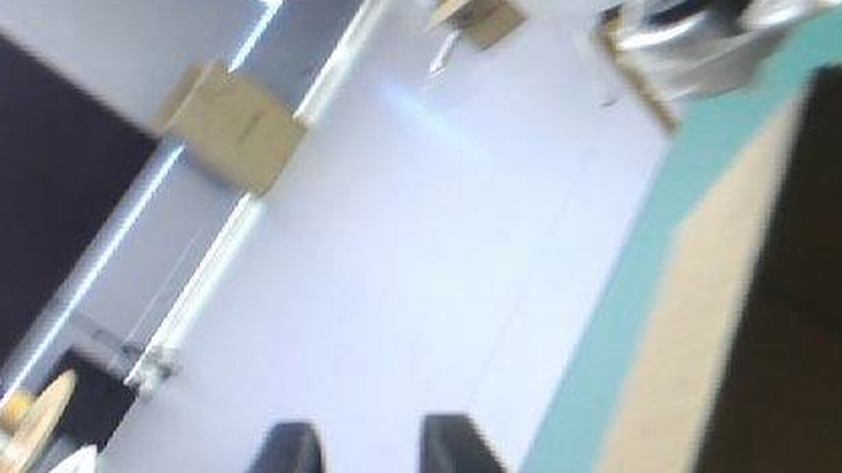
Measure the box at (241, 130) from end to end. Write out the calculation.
Real size ~ 59.3 cm
Edges: (177, 88), (286, 161)
Apparent size = sqrt((286 - 177)**2 + (161 - 88)**2) = 131 px
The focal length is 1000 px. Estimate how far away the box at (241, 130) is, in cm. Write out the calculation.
Depth = focal length * real size / apparent size = 1000 * 59.3 / 131 = 452.7 cm
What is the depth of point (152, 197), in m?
4.470
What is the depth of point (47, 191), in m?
4.278
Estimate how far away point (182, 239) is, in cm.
450.6
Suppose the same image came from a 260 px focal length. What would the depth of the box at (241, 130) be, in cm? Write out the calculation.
Depth = focal length * real size / apparent size = 260 * 59.3 / 131 = 117.7 cm
